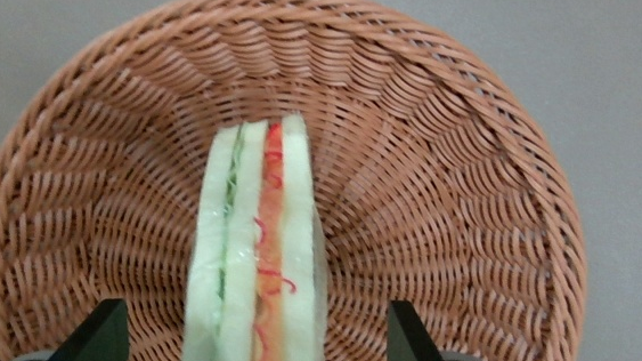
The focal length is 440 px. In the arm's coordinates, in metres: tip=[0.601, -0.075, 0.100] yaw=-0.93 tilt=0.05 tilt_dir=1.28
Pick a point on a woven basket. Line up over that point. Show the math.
Woven basket: pixel (446, 207)
Where the gripper would land: (261, 306)
Offset right in the picture ~ 0.094 m
Offset up in the picture ~ 0.017 m
Picture right, in the arm's axes = (cos(yaw), sin(yaw)) = (cos(-0.93), sin(-0.93)) = (0.598, -0.802)
Picture up, in the arm's axes = (-sin(yaw), cos(yaw)) = (0.802, 0.598)
Move = offset right * picture right + offset up * picture up = 0.094 * (0.598, -0.802) + 0.017 * (0.802, 0.598) = (0.070, -0.065) m
Target = tip + move = (0.601, -0.075) + (0.070, -0.065) = (0.671, -0.140) m
Length of the move = sqrt(0.070**2 + (-0.065)**2) = 0.096 m
Lined up already (within 0.02 m)? 0.096 >= 0.02, so no
